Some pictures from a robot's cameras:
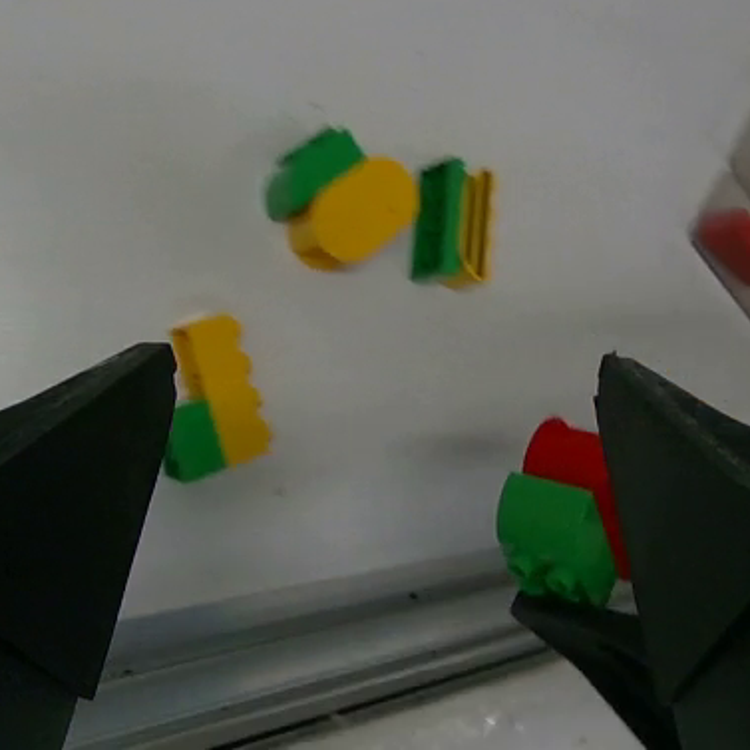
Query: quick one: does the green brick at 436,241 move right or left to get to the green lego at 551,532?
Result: right
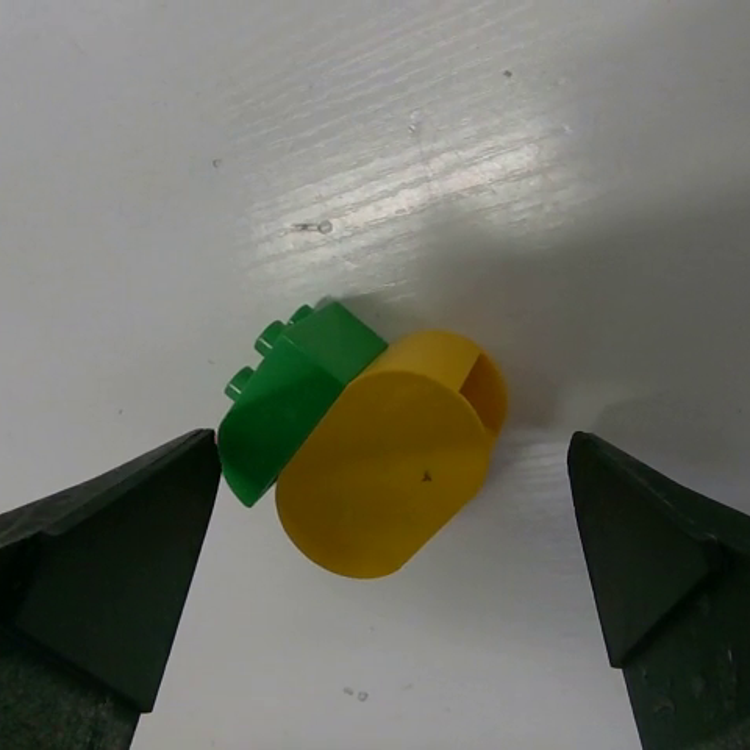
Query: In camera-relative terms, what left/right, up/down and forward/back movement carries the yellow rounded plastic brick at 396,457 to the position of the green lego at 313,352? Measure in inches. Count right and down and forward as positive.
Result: [-0.7, -0.9, +0.0]
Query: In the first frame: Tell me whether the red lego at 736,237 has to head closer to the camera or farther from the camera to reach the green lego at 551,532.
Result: closer
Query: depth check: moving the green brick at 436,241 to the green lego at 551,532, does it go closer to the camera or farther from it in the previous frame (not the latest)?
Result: closer
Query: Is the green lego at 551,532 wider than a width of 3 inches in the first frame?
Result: no
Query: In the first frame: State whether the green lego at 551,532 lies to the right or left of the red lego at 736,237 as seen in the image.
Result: left
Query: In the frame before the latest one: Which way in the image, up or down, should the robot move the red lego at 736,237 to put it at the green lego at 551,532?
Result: down
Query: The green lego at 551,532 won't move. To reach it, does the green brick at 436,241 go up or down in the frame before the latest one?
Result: down
